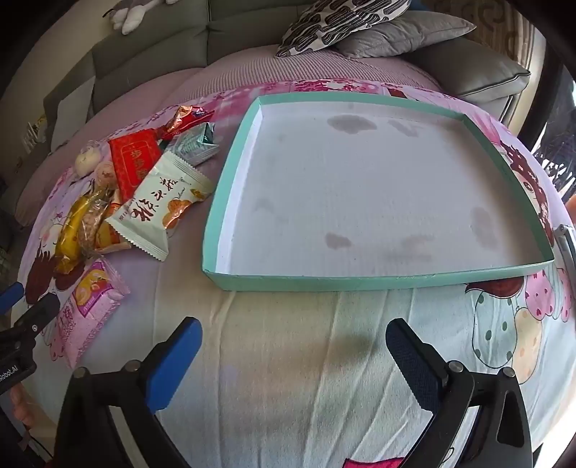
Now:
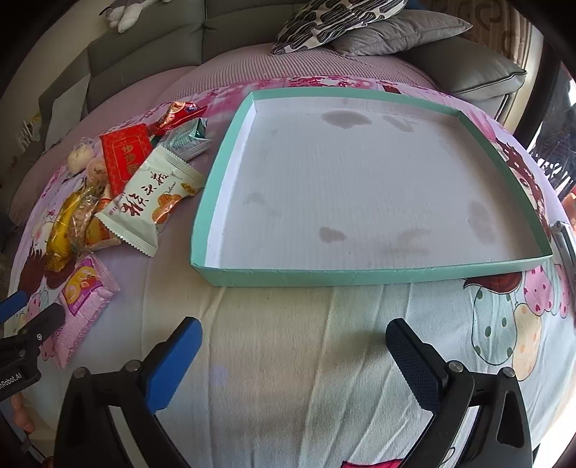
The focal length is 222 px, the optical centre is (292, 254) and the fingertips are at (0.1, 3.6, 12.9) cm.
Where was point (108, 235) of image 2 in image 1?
[119, 240]
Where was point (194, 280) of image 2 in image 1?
[205, 285]
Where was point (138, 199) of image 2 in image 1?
[148, 205]
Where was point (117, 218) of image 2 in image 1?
[127, 223]
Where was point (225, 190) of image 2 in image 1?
[234, 196]
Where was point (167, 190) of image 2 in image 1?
[176, 196]
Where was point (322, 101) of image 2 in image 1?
[328, 105]
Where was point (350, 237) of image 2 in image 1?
[355, 243]
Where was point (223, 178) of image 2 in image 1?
[232, 184]
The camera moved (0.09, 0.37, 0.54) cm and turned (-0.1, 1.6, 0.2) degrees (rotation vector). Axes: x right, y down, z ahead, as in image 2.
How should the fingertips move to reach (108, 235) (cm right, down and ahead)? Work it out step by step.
In image 1: (119, 240)
Lens distortion: too large to triangulate
Estimated depth ≈ 14.1 cm
Right of the camera ≈ -15.7 cm
Down from the camera ≈ -1.6 cm
Offset = (right, down, depth) - fingertips = (-15.7, -1.6, 14.1) - (0.1, 3.6, 12.9) = (-15.8, -5.2, 1.2) cm
Is that point where the fingertips would close? no
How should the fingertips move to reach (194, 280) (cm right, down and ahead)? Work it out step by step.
In image 1: (205, 285)
Lens distortion: small
With the camera's turn undone = (205, 285) rotated by (0.1, -1.6, -0.2) degrees = (198, 285)
Disparity in y = 285 - 280 = 5 px, too small to triangulate
Estimated depth ≈ 14.0 cm
Right of the camera ≈ -6.6 cm
Down from the camera ≈ 1.8 cm
Offset = (right, down, depth) - fingertips = (-6.6, 1.8, 14.0) - (0.1, 3.6, 12.9) = (-6.7, -1.8, 1.1) cm
Is that point where the fingertips would close? no
